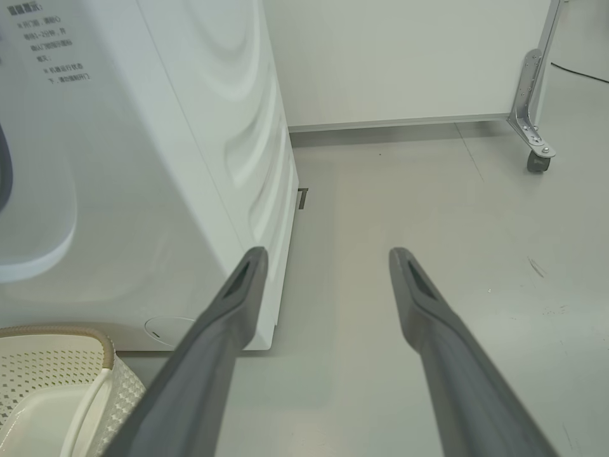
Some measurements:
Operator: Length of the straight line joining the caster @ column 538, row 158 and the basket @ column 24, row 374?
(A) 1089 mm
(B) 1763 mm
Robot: A
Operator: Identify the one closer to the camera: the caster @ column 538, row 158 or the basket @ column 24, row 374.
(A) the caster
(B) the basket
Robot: B
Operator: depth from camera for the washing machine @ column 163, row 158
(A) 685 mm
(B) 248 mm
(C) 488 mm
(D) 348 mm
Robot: B
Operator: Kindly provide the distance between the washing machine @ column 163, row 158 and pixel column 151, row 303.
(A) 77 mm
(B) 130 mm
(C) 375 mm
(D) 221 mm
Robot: D
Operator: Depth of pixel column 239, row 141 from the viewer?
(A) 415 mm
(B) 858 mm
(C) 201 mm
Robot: A
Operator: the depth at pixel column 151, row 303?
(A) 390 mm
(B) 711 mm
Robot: A
